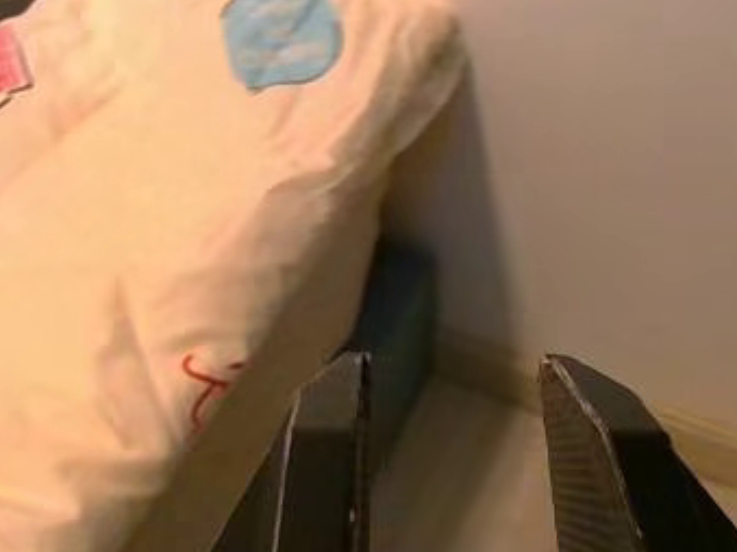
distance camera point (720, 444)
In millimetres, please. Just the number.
850
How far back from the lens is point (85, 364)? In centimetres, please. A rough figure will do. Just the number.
45
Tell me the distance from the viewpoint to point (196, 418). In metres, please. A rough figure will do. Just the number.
0.46
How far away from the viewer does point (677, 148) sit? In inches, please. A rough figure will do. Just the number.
25
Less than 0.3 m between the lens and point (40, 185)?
No.
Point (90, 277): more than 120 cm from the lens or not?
No.
